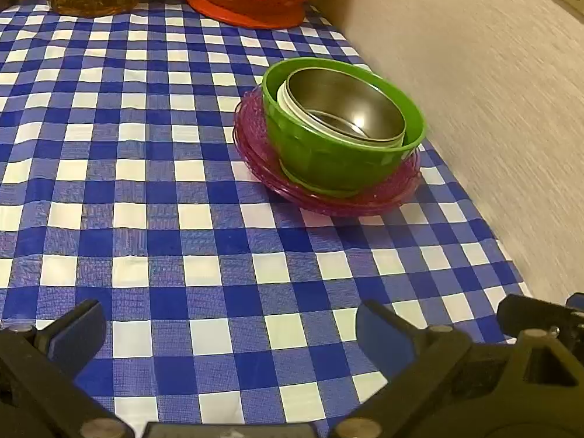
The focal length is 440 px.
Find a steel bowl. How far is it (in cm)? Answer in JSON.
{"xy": [337, 99], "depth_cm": 41.2}
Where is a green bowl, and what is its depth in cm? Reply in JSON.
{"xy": [318, 163], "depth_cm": 34.5}
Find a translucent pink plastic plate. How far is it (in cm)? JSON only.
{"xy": [250, 136], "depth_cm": 39.2}
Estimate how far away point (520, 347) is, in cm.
7.9
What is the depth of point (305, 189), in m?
0.367
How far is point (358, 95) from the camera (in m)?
0.407
